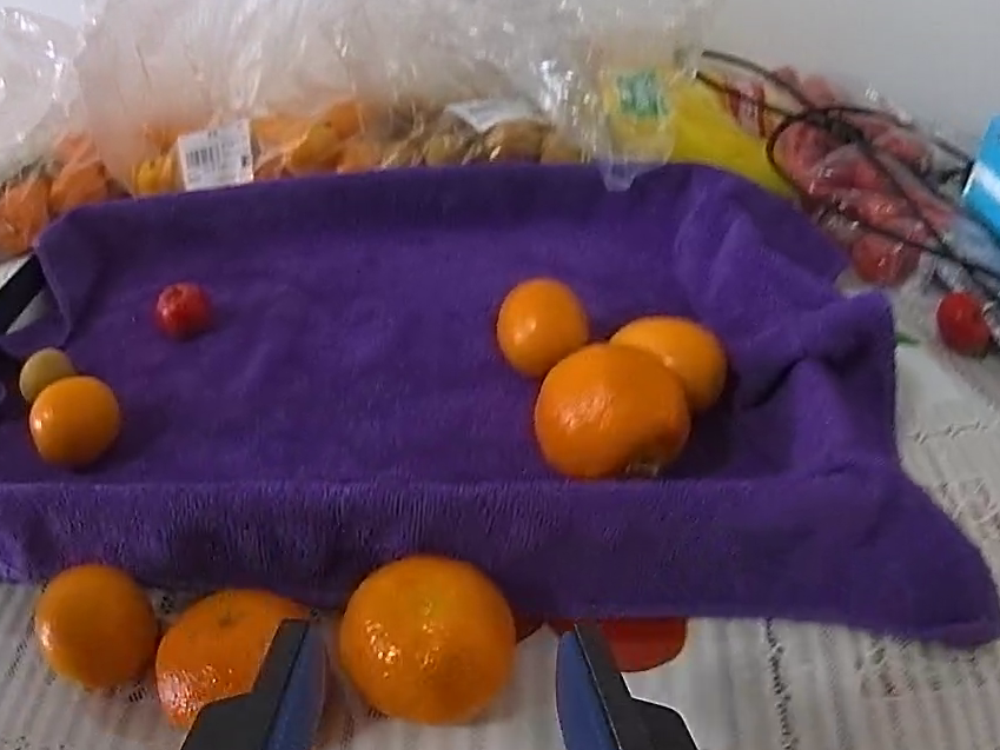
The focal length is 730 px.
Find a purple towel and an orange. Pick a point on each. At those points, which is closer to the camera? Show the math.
Purple towel: at (348, 424), depth ≈ 24.5 cm
Orange: at (425, 636), depth ≈ 15.6 cm
Compare the depths: 15.6 < 24.5
Closer to the camera: orange
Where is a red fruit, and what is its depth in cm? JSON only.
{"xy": [184, 312], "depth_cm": 28.4}
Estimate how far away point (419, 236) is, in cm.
33.1
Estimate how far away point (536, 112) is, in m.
0.367
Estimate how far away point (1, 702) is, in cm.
18.0
